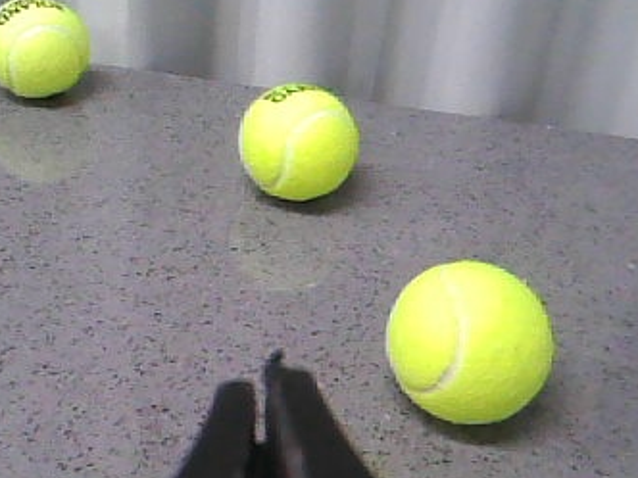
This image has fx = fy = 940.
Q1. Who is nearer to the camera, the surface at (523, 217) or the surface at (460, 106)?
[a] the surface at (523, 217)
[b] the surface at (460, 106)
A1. a

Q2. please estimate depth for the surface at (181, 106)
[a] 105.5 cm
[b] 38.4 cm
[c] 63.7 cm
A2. c

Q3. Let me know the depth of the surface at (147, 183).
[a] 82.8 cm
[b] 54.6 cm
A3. b

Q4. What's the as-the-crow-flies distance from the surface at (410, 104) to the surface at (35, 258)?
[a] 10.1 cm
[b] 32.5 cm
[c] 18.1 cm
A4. b

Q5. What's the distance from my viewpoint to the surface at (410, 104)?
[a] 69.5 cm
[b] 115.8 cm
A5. a

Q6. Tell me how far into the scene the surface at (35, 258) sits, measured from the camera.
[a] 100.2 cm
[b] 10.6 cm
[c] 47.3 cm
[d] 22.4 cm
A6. c

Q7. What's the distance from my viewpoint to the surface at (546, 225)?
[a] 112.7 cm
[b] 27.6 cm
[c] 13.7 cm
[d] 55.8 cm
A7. d

